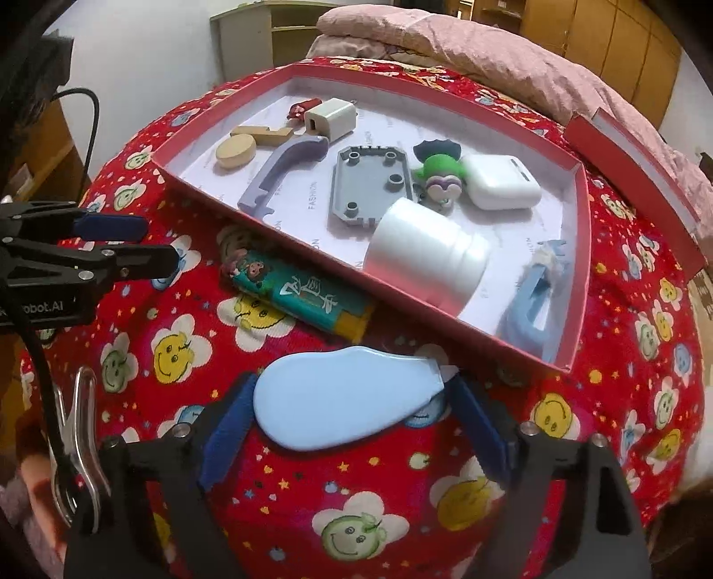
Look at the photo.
[request] From the middle of the image, which direction, right or left, should a sideways sweep go so that it reaches the border having never met the wooden disc?
[reply] Right
[request] Flicking between left and right images of a stereo camera here, which would appear to jump more: the white bottle near x=424, y=260 or the lilac handle?
[reply] The white bottle
[request] If the camera's near clipping plane were pushed steadily outward, which of the lilac handle or the white bottle near x=424, y=260 would get clipped first?
[reply] The white bottle
[request] If the wooden disc were slid straight up to the top edge of the photo, would it still be in the left half?
[reply] Yes
[request] When shrinking the frame from the left edge only, which survives the crop longest, the white bottle near x=424, y=260 or the lilac handle?
[reply] The white bottle
[request] Which arrow key, right or left, moves a cursor on this image from the lilac handle toward the white bottle near x=424, y=260?
[reply] Right
